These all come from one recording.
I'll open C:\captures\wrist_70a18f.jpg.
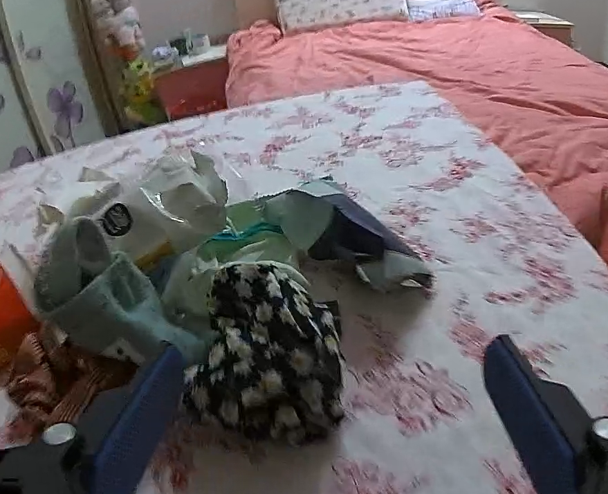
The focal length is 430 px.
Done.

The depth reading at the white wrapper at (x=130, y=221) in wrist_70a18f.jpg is 19.7 cm.
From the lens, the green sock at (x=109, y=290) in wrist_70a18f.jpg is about 16.5 cm away.
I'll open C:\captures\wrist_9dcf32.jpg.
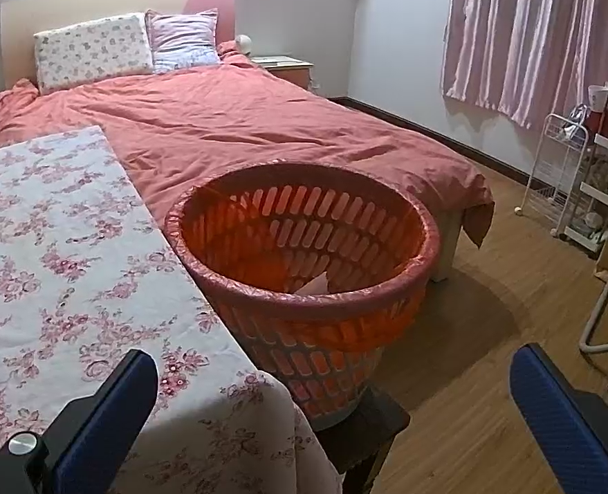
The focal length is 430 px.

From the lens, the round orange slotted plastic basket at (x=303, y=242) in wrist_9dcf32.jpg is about 57.4 cm away.
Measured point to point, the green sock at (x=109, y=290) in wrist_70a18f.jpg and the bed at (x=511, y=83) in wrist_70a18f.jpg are 131.2 cm apart.
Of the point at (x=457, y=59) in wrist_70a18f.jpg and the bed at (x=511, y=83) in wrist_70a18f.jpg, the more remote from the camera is the point at (x=457, y=59) in wrist_70a18f.jpg.
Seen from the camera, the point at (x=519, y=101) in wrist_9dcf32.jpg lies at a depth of 211.5 cm.
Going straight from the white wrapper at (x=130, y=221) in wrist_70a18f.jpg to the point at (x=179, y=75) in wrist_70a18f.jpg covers 200.4 cm.
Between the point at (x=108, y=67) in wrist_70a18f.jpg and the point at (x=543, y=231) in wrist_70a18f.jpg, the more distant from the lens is the point at (x=108, y=67) in wrist_70a18f.jpg.
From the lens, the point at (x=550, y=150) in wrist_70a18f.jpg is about 76.0 cm away.
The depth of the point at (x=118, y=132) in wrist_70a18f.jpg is 233.5 cm.
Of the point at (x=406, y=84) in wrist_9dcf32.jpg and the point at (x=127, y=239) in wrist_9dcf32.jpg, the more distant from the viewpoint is the point at (x=406, y=84) in wrist_9dcf32.jpg.
